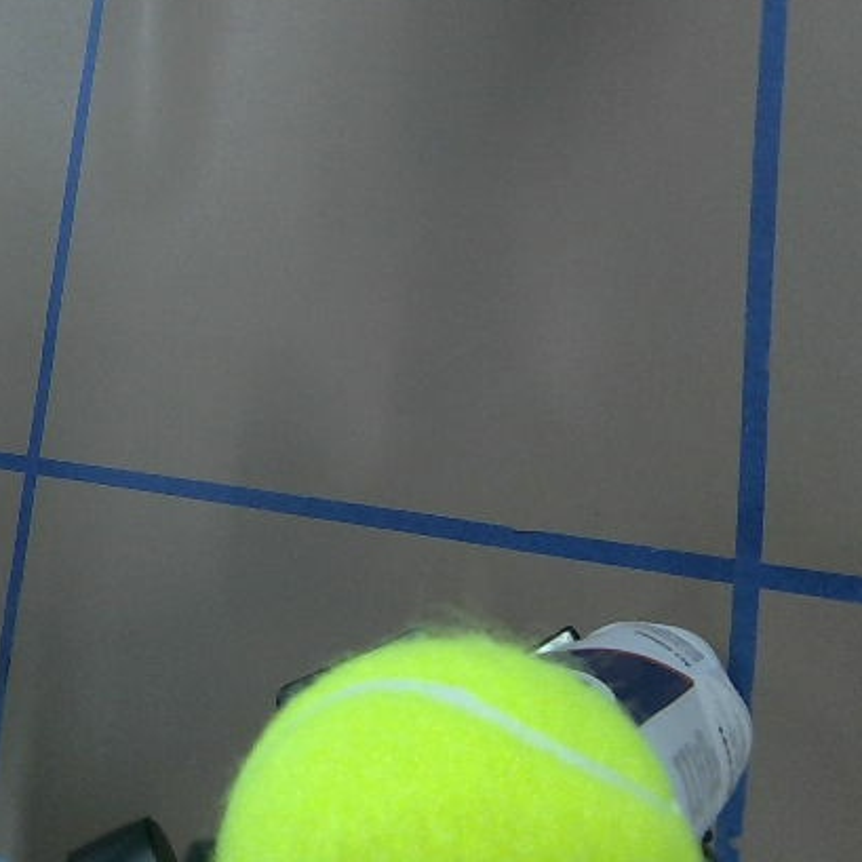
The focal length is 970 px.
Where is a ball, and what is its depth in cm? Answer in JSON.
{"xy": [445, 747], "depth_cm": 11.6}
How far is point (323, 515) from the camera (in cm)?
48.5
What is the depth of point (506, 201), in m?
0.462
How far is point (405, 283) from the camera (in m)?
0.482
